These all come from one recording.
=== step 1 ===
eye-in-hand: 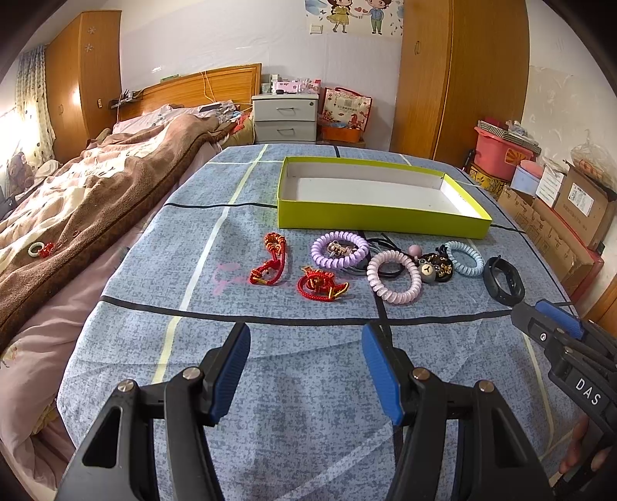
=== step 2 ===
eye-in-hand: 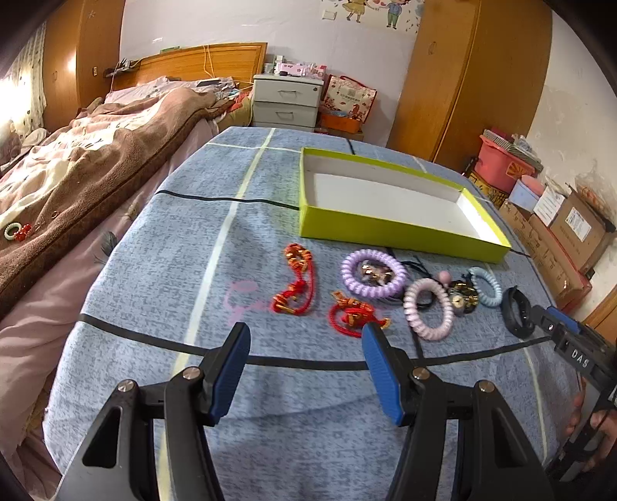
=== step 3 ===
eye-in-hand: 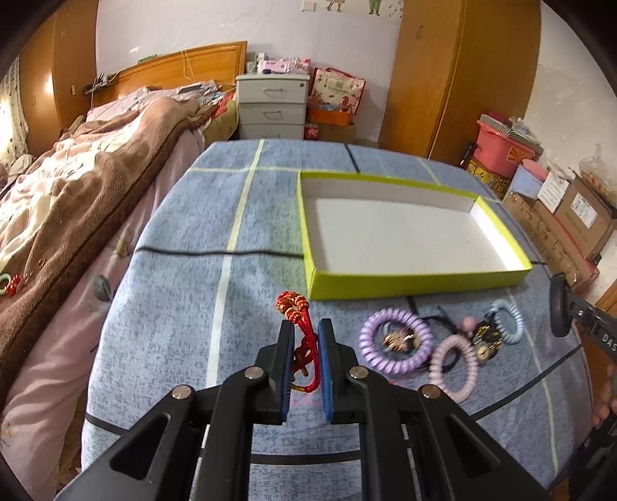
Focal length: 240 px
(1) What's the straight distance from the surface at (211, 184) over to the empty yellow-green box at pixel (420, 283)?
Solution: 10.6in
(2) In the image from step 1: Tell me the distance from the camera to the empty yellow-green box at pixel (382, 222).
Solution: 9.5in
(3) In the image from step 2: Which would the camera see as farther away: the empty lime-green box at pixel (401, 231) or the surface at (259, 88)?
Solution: the surface at (259, 88)
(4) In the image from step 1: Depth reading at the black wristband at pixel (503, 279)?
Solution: 8.0in
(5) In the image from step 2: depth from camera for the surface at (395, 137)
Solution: 57.9in
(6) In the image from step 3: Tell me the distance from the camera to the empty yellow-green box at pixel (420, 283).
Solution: 6.8in
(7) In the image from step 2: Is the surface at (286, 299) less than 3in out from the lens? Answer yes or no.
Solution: no
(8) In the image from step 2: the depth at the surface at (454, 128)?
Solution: 33.1in
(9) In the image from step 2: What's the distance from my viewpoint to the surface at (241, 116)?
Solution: 42.2in
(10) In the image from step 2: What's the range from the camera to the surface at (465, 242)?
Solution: 8.4in
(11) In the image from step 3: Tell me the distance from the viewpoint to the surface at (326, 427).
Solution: 4.7in
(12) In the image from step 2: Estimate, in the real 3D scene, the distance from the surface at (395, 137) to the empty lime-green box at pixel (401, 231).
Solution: 65.5in
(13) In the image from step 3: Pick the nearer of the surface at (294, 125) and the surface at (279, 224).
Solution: the surface at (279, 224)
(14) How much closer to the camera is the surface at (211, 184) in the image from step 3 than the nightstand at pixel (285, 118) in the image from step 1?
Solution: 36.8in
